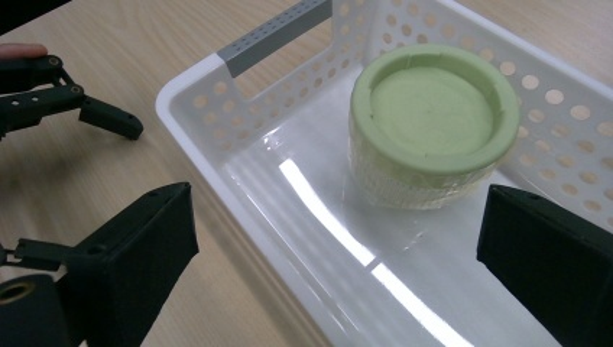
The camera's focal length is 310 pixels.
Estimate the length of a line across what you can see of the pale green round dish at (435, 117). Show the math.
Actual size ~ 7.6 cm
Opposite edges: (350, 126), (518, 126)
Size in the image = 518 - 350 = 168 px
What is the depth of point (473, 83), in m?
0.164
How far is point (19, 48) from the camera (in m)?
0.194
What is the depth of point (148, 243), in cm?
6.9
